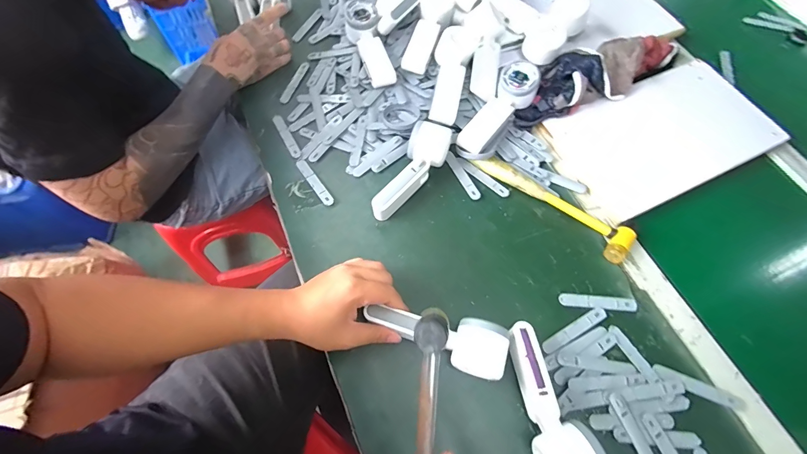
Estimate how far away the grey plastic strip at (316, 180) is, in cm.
53.1
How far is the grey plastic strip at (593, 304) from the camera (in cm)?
45.8
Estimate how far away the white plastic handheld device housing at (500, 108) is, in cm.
54.4
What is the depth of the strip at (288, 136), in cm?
56.6
